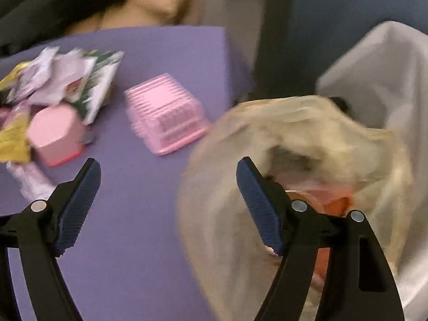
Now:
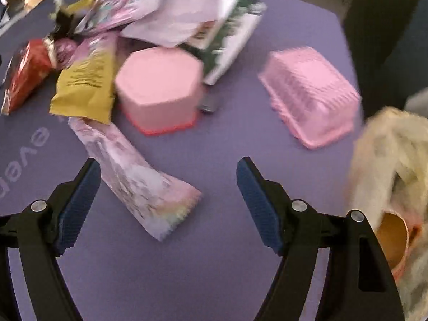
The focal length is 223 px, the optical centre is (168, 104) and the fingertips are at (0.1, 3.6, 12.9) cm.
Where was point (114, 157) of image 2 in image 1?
[30, 181]
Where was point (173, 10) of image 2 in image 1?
[60, 75]
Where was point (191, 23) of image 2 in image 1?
[68, 83]
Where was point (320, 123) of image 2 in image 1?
[156, 136]
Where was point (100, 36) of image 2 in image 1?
[20, 103]
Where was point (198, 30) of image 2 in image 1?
[71, 88]
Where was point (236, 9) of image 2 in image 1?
[95, 65]
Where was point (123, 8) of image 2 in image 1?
[31, 80]
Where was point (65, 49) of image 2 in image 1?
[1, 116]
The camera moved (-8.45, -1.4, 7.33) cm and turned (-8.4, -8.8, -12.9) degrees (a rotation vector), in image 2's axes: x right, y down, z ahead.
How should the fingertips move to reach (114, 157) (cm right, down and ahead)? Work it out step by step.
In image 1: (30, 181)
Lens distortion: too large to triangulate
Estimated depth ≈ 13.4 cm
Right of the camera ≈ -3.4 cm
Down from the camera ≈ 3.3 cm
From the fingertips = (right, down, depth) − fingertips = (-3.4, 3.3, 13.4) − (0.1, 3.6, 12.9) = (-3.5, -0.3, 0.5) cm
Is that point where the fingertips would close? maybe
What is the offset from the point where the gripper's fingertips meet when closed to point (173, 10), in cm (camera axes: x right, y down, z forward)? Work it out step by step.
In image 1: (60, 75)
Lens distortion: too large to triangulate
Estimated depth ≈ 18.7 cm
Right of the camera ≈ 0.4 cm
Down from the camera ≈ -8.5 cm
From the fingertips = (right, down, depth) − fingertips = (0.4, -8.5, 18.7) − (0.1, 3.6, 12.9) = (0.3, -12.1, 5.8) cm
Is that point where the fingertips would close? no
